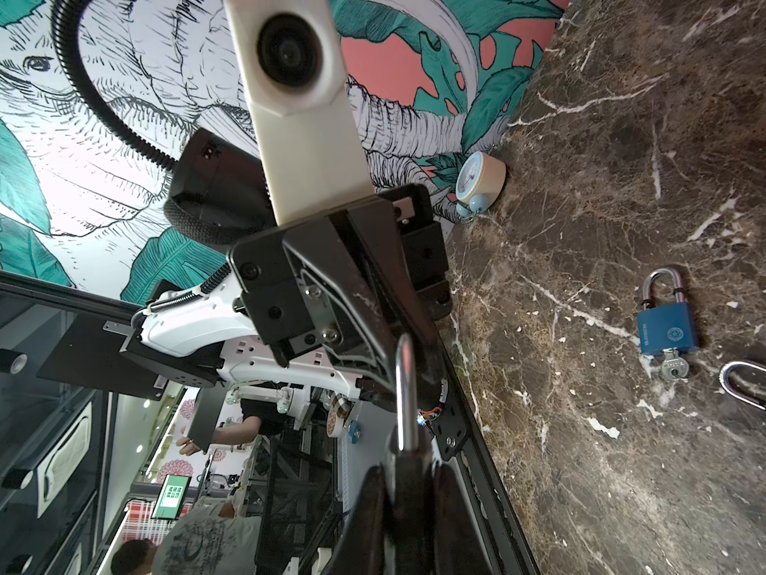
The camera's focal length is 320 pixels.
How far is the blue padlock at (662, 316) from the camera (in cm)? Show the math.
Actual span ~ 7.5 cm
Edge pixels: (653, 271), (671, 356)
Span in the image = sqrt((671 - 653)**2 + (356 - 271)**2) = 87 px
Depth = focal length * actual span / span in the image = 320 * 7.5 / 87 = 27.6 cm
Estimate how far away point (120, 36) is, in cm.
48.9
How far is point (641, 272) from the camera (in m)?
0.304
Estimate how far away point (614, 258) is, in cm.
33.1
